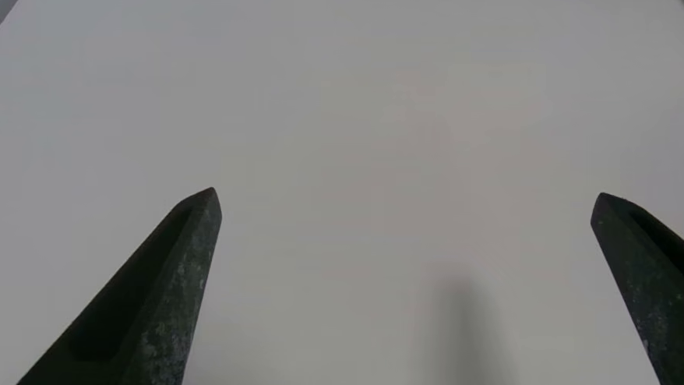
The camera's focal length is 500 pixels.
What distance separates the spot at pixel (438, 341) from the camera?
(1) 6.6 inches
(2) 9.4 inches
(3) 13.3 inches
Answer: (1) 6.6 inches
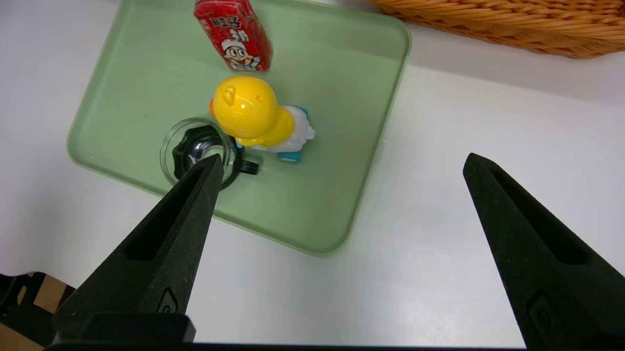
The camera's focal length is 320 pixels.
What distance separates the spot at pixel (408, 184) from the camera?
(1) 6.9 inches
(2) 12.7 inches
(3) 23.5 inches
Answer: (2) 12.7 inches
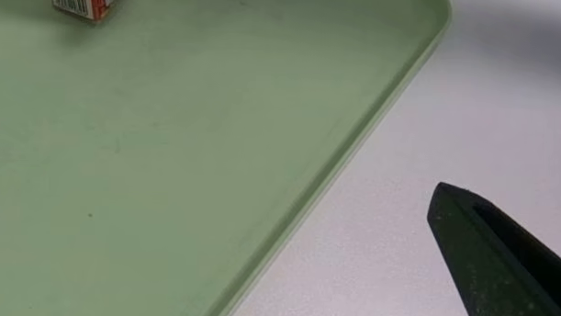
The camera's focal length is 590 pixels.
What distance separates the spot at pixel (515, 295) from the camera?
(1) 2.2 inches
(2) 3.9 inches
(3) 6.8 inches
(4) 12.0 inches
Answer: (2) 3.9 inches
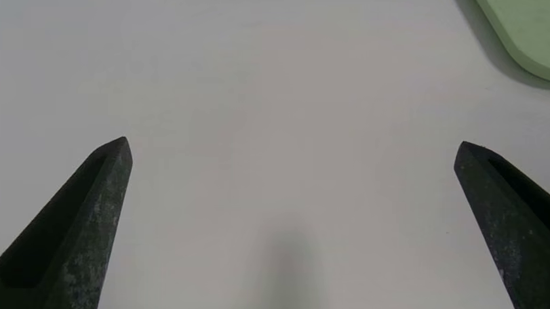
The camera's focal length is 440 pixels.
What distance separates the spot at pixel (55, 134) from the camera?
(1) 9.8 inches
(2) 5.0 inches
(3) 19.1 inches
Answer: (1) 9.8 inches
